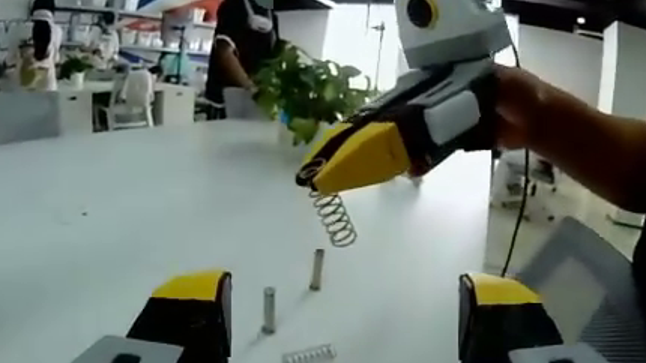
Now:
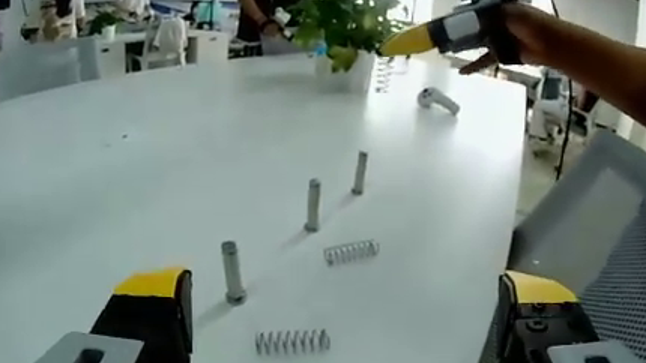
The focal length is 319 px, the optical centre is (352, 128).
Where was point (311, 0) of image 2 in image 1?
[273, 70]
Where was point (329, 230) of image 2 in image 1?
[287, 331]
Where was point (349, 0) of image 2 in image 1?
[311, 69]
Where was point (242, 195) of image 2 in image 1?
hidden
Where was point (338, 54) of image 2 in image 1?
[299, 126]
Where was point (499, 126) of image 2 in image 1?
[464, 195]
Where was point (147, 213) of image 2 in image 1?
[107, 307]
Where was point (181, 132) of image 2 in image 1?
[139, 212]
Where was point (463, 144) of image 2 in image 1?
[426, 221]
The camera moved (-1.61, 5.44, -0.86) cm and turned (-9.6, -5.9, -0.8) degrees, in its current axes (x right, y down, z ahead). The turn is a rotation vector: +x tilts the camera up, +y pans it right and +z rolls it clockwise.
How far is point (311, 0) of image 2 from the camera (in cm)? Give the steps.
Match in image 1: (273, 70)
Lens distortion: too large to triangulate
Depth by eye ≈ 86.6 cm
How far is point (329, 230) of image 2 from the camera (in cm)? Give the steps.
Match in image 1: (287, 331)
Lens distortion: too large to triangulate
Depth by eye ≈ 32.7 cm
